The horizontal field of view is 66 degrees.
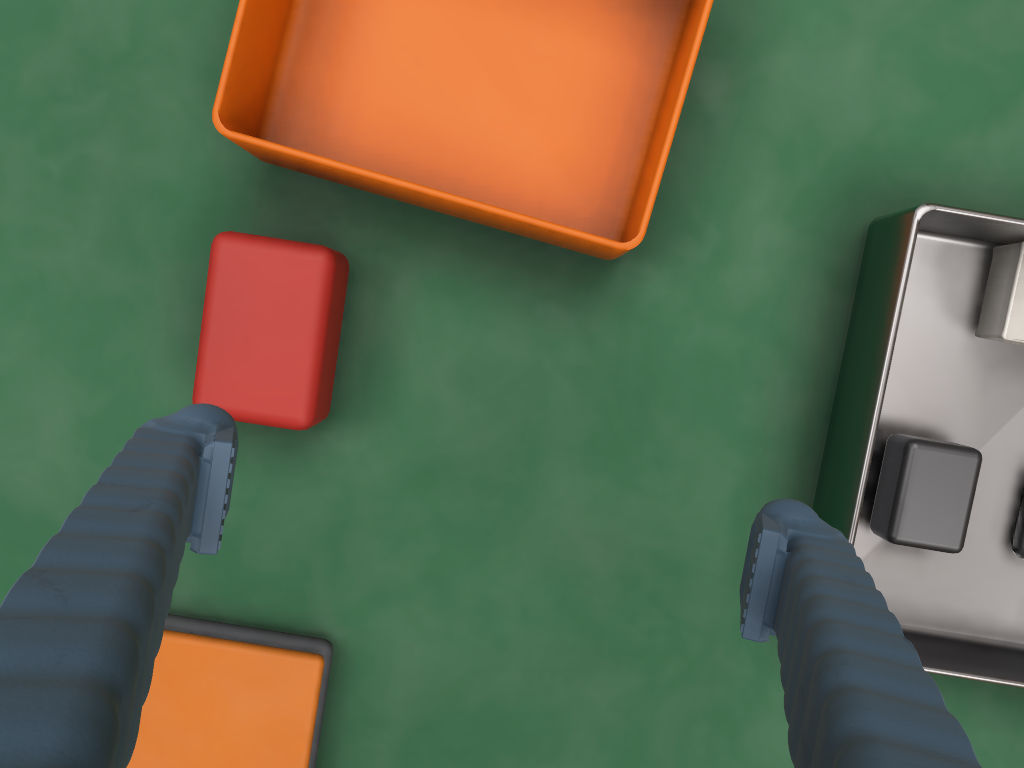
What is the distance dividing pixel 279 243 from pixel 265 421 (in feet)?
0.28

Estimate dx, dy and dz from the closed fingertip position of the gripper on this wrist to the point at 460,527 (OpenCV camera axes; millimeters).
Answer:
(-20, 28, 125)

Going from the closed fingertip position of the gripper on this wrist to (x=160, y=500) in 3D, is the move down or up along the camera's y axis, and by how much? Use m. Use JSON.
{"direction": "up", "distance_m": 0.021}

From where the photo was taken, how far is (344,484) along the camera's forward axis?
422mm

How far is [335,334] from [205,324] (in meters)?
0.06

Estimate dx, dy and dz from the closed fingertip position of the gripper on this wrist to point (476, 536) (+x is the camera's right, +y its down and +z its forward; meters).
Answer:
(-0.012, 0.033, 0.126)

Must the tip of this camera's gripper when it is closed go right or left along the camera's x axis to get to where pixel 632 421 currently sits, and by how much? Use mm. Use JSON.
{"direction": "right", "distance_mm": 72}

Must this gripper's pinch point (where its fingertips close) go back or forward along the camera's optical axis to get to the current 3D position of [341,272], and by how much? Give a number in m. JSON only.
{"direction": "forward", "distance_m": 0.089}

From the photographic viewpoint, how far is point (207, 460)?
0.25 meters

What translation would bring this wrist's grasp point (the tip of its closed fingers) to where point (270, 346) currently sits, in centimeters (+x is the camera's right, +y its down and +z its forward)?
(-10.6, -6.6, 7.2)

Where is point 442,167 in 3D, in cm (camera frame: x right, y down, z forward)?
(-3.6, -11.1, 40.6)

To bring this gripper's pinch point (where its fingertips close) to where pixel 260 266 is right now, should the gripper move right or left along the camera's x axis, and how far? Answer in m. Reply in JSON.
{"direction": "left", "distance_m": 0.110}

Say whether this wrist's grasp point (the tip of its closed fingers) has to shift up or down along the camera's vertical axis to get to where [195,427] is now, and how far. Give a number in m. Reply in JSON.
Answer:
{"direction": "up", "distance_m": 0.034}

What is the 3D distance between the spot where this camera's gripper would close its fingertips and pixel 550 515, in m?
0.13

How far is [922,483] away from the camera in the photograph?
39.3 centimetres

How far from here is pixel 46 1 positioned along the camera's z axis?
1.319 ft

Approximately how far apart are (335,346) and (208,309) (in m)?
0.06

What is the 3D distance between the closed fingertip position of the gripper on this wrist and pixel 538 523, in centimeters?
13.0

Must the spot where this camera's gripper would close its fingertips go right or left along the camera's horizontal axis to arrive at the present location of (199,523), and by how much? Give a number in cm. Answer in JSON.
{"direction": "left", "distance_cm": 9.3}

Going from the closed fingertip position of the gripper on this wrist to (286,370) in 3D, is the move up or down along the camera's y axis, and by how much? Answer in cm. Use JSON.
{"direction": "up", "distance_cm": 5.5}
